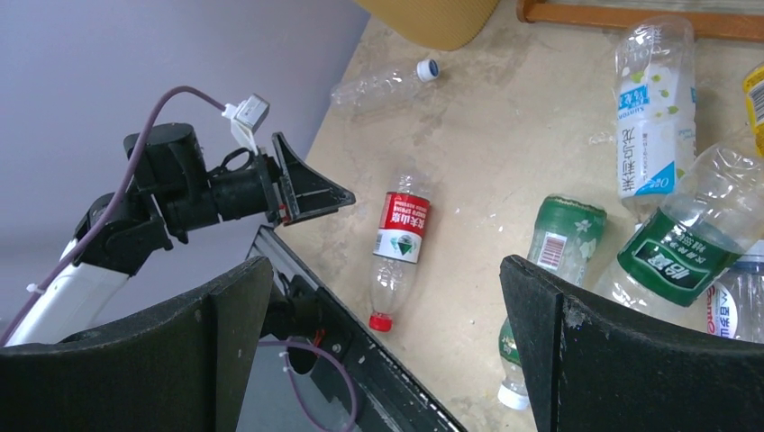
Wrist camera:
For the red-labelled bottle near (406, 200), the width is 6.1 centimetres.
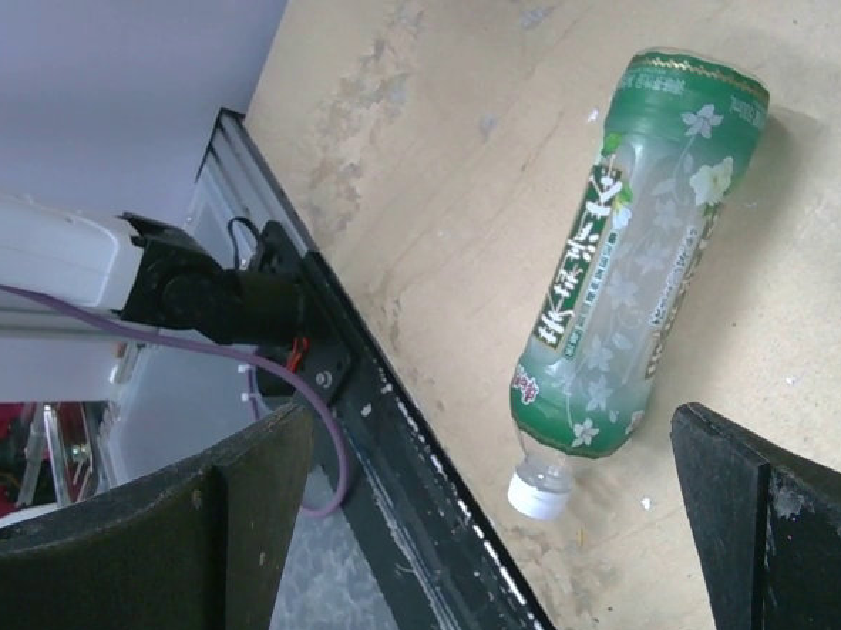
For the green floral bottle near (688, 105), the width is 5.6 centimetres.
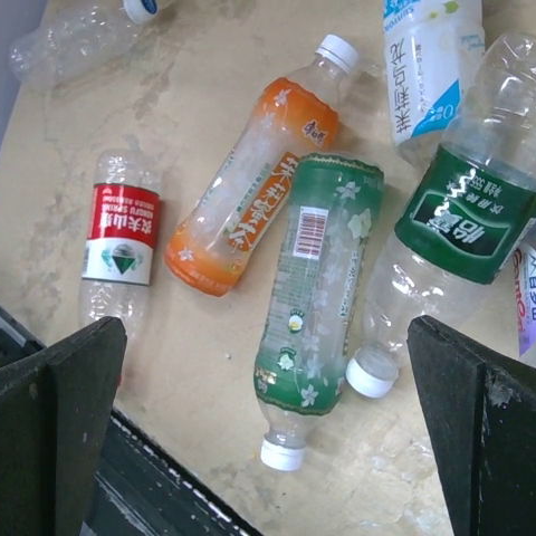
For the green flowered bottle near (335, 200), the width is 5.5 centimetres.
